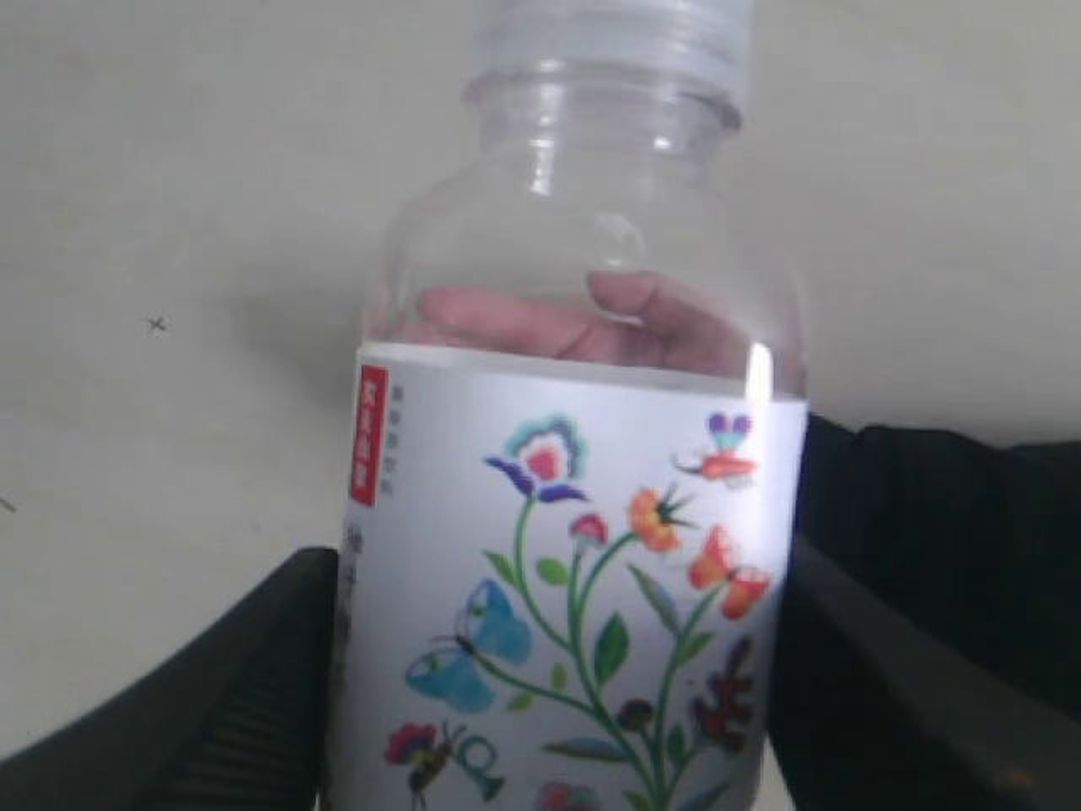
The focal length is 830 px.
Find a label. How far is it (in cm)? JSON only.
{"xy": [564, 553], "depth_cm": 8.7}
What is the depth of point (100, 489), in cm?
39.4
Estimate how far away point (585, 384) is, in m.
0.087
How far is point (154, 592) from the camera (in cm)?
38.8
